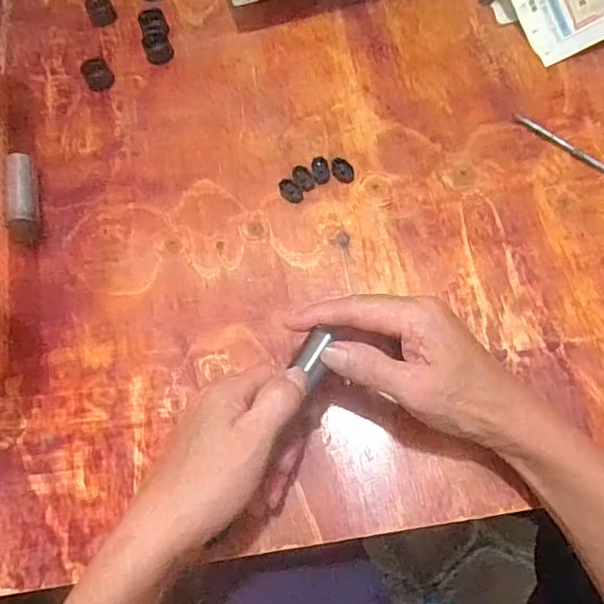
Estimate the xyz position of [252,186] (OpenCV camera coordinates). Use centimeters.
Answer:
(-4.1, -9.6, 45.0)

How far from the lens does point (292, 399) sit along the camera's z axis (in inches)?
12.10

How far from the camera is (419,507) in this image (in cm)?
35.0

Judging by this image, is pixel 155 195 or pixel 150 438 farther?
pixel 155 195

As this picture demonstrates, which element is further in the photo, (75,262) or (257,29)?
(257,29)

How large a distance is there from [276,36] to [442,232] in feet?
0.818

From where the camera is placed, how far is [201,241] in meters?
0.437

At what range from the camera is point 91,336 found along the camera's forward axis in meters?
0.417

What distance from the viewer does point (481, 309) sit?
15.58 inches

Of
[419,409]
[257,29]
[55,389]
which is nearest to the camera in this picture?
[419,409]

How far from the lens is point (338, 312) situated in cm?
33.4

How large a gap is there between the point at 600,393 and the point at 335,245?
0.218m

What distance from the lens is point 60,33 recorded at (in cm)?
53.1

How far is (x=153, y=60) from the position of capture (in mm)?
507

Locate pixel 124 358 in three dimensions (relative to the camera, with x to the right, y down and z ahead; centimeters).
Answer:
(-13.4, 4.3, 40.8)

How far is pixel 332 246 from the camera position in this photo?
1.393 ft

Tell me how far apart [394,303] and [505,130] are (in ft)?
0.732

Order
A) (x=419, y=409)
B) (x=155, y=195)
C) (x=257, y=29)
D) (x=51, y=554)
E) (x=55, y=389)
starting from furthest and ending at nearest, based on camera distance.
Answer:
1. (x=257, y=29)
2. (x=155, y=195)
3. (x=55, y=389)
4. (x=51, y=554)
5. (x=419, y=409)

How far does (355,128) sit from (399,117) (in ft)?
0.127

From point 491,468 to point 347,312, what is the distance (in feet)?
0.480

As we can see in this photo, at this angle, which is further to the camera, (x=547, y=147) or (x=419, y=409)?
(x=547, y=147)

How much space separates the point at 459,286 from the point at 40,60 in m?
0.442

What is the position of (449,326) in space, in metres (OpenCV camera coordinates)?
(0.087, 0.014, 0.314)
